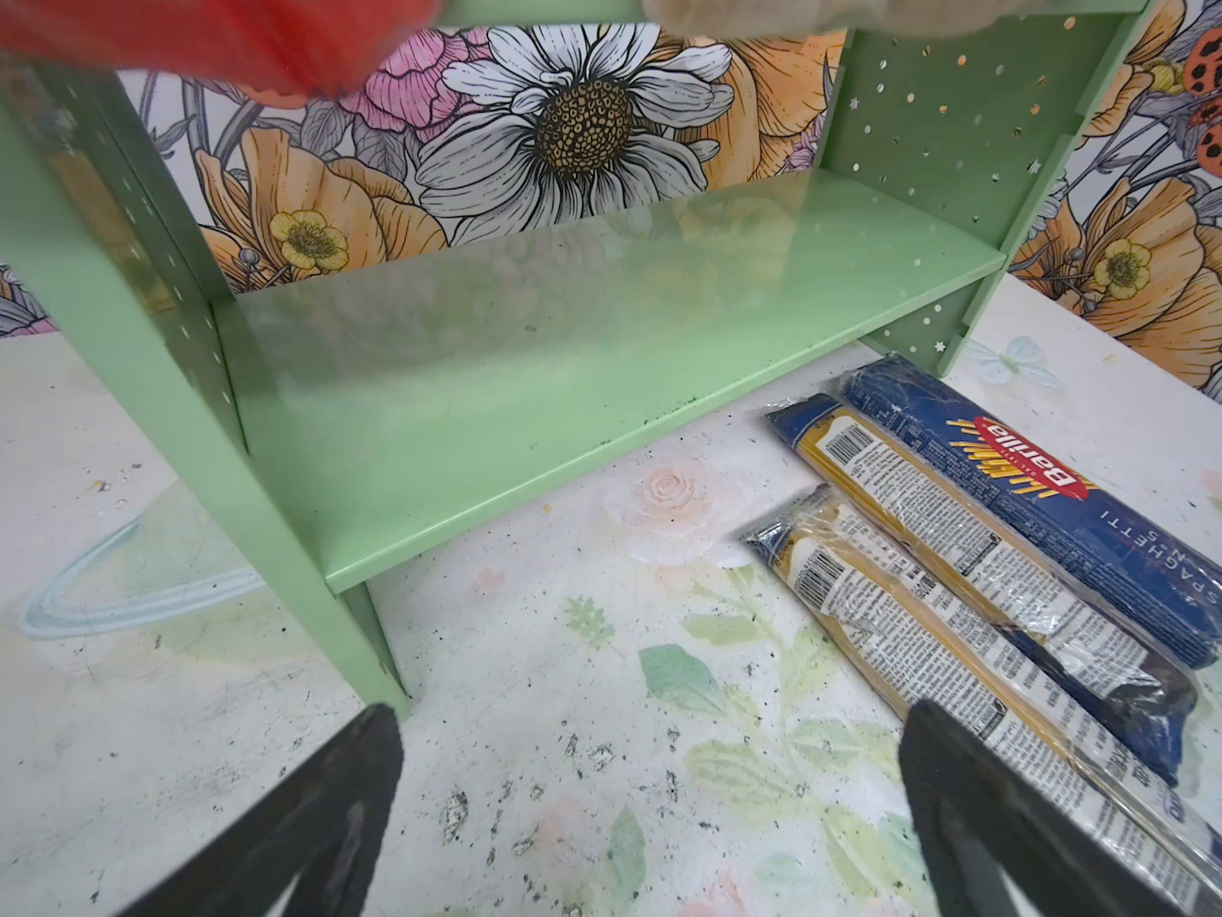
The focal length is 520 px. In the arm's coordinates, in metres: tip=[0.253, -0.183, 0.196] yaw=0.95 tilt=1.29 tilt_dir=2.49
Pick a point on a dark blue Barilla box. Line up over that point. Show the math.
Dark blue Barilla box: at (1051, 509)
Spot straight below the gripper: (611, 912)
Gap right in the image ≈ 0.287 m
Gap up in the image ≈ 0.189 m
Image right, in the arm's axes = (cos(yaw), sin(yaw)) = (cos(0.95), sin(0.95)) = (0.582, 0.813)
Image up, in the arm's axes = (-sin(yaw), cos(yaw)) = (-0.813, 0.582)
Move = gap right × image right + gap up × image up = 0.287 × (0.582, 0.813) + 0.189 × (-0.813, 0.582) = (0.013, 0.343) m
New position = tip + move = (0.253, -0.183) + (0.013, 0.343) = (0.266, 0.160) m
Length of the move = √(0.013² + 0.343²) = 0.343 m
Already lined up (within 0.02 m)? 0.343 ≥ 0.02, so no
